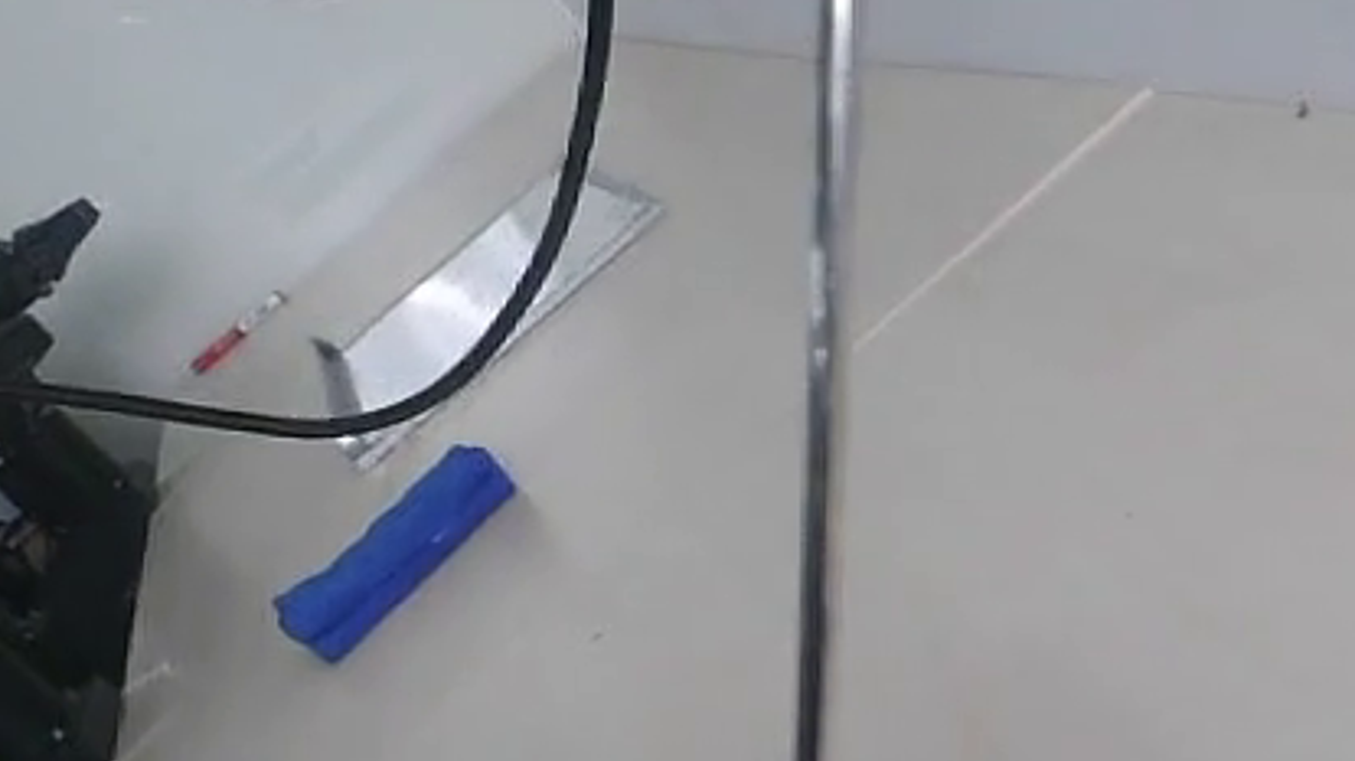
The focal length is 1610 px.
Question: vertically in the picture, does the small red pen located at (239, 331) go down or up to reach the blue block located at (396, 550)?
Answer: down

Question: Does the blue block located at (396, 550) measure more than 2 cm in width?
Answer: yes

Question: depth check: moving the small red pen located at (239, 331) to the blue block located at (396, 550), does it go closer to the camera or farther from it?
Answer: closer

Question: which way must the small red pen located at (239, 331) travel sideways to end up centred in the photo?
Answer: right

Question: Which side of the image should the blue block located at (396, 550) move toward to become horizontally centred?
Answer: right

